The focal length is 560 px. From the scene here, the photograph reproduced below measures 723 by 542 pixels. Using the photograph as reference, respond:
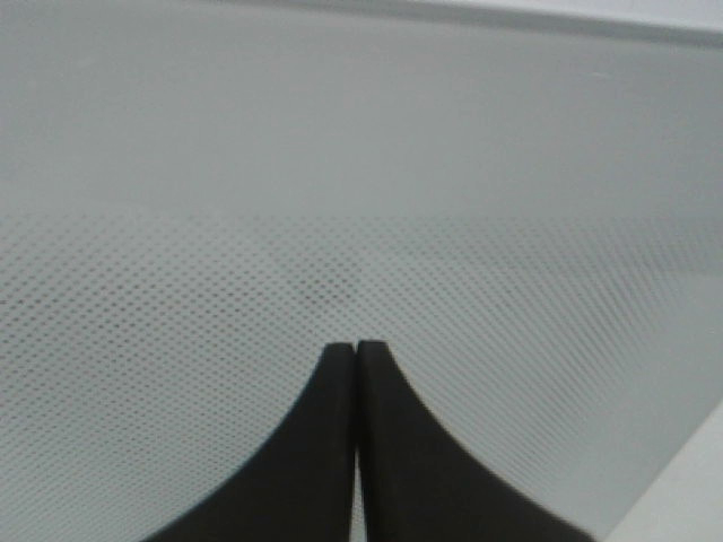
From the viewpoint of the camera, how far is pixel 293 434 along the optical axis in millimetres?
83

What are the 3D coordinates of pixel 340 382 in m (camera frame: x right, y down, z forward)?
(-0.003, 0.024, 0.098)

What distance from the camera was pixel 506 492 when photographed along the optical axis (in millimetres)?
67

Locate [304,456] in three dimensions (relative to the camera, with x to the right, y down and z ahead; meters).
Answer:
(-0.007, 0.029, 0.076)

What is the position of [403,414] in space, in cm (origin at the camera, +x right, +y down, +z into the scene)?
(0.7, 2.6, 8.7)

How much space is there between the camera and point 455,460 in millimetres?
75

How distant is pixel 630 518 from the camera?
12.66 inches

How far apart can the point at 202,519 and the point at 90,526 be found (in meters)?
0.22

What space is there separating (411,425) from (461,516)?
0.077 ft

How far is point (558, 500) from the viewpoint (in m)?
0.31

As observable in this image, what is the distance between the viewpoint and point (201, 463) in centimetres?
23.7

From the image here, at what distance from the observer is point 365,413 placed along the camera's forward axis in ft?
0.30

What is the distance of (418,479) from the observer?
0.07 metres

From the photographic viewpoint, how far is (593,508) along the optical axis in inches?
12.26

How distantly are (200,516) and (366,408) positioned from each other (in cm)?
3.5
